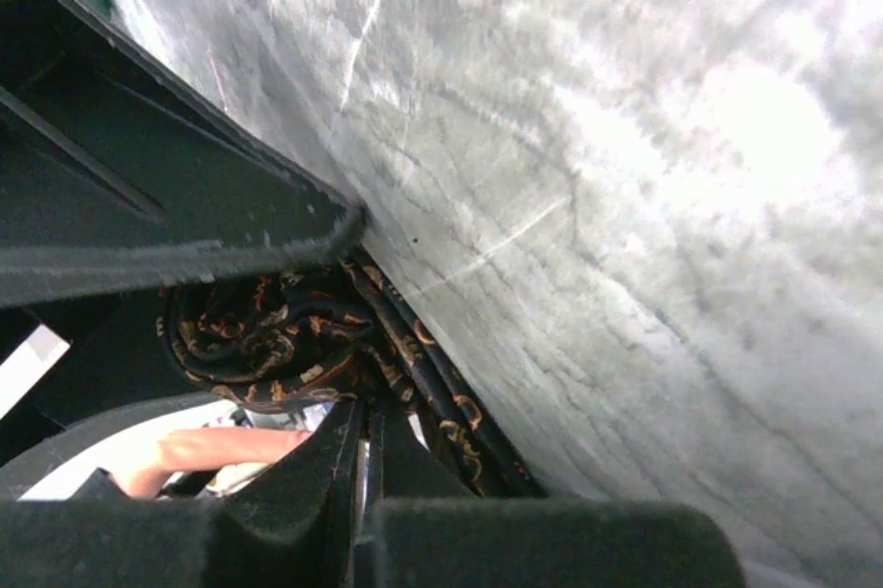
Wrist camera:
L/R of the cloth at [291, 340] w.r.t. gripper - left
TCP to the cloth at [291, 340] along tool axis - 6 millimetres
